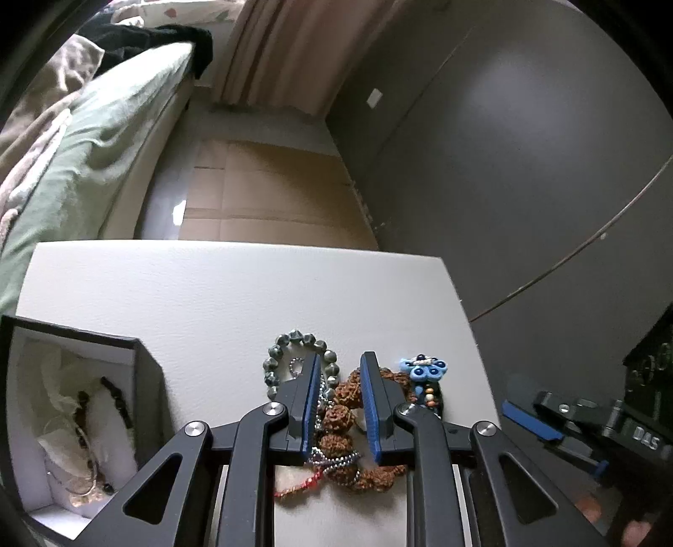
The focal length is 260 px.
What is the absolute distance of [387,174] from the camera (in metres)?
0.901

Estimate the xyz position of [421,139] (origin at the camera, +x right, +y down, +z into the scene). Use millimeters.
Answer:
(280, -516, 732)

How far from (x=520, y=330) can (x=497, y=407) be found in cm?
20.8

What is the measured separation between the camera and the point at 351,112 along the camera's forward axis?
109.9 cm

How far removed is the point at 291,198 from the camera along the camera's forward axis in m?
0.901

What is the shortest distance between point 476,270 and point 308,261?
1.790 feet

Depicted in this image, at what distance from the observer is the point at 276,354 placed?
0.166 metres

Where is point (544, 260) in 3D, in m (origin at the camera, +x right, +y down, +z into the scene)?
(0.455, -0.070, 0.436)

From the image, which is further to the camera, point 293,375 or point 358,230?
point 358,230

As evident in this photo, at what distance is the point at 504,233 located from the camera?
1.729ft

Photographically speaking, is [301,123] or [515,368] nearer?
[515,368]

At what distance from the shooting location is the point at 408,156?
0.796m

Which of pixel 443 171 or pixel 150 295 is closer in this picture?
pixel 150 295

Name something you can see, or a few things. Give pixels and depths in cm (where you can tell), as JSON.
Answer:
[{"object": "floor", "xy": [274, 190], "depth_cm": 88.6}, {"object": "grey-green bead bracelet", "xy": [294, 341]}, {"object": "white board", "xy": [210, 294], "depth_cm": 16.6}, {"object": "butterfly", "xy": [423, 370], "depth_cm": 18.3}, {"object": "grey wall", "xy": [525, 147], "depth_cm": 43.3}, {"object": "red thread", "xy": [294, 488]}]

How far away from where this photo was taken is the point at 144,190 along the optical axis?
1.687 ft

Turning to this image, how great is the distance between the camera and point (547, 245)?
42.7 centimetres

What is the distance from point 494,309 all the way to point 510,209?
251 mm

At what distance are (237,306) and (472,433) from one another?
160 mm
